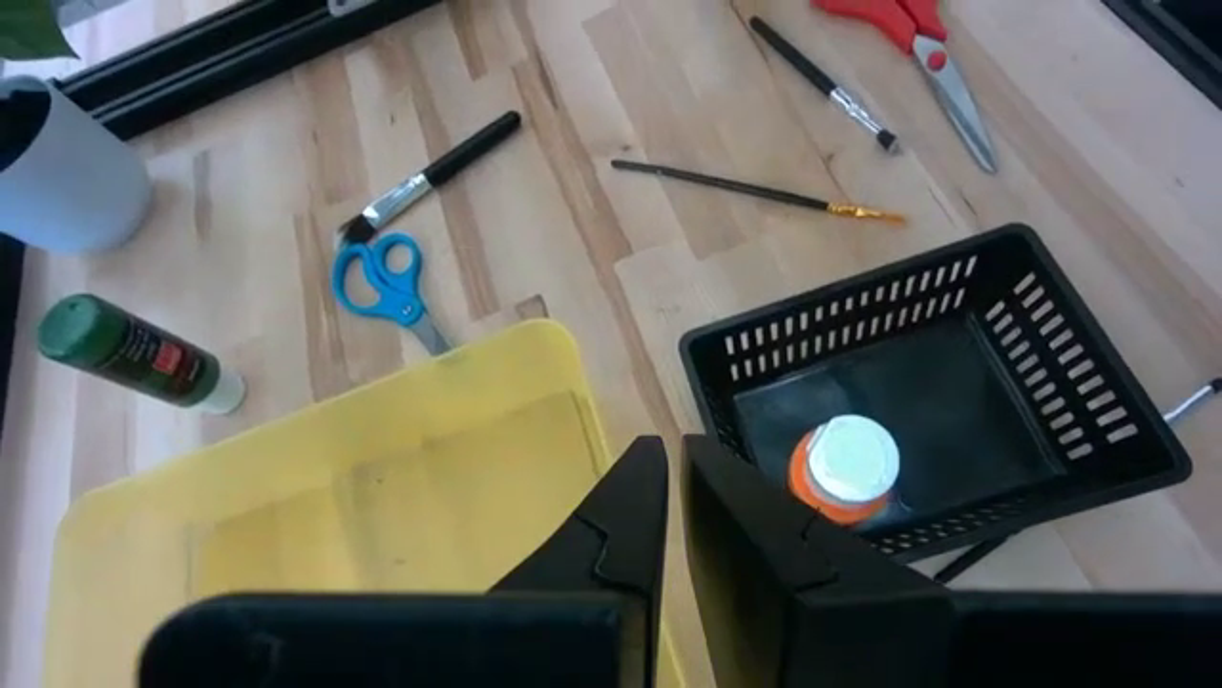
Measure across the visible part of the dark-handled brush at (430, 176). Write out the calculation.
Physical size ≈ 14.0 cm
Opposite edges: (340, 244), (516, 113)
Apparent size = √((516 − 340)² + (244 − 113)²) = 219 px
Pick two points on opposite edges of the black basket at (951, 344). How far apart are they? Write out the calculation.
Physical size ≈ 11.3 cm
Opposite edges: (888, 265), (979, 541)
Apparent size = √((979 − 888)² + (541 − 265)²) = 291 px
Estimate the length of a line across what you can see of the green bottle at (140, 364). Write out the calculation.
Physical size ≈ 3.2 cm
Opposite edges: (132, 387), (154, 328)
Apparent size = √((154 − 132)² + (387 − 328)²) = 63 px
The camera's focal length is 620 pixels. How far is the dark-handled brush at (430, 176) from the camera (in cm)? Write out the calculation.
Depth = focal length × physical size ÷ apparent size = 620 × 14.0 ÷ 219 = 39.6 cm
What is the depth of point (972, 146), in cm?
33.2
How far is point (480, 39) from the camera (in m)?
0.447
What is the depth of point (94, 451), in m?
0.374
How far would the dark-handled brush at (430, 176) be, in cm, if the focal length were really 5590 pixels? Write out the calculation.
Depth = focal length × physical size ÷ apparent size = 5590 × 14.0 ÷ 219 = 357.4 cm
